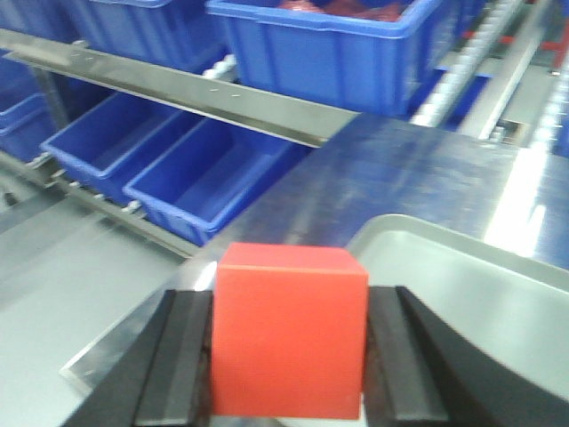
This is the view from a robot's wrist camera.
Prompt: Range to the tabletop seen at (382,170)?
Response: 54.0 centimeters

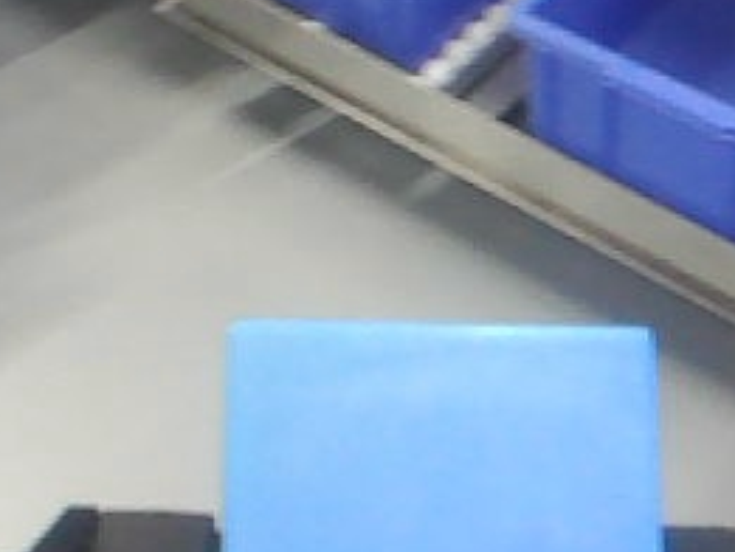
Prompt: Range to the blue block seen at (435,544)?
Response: 11.9 centimeters

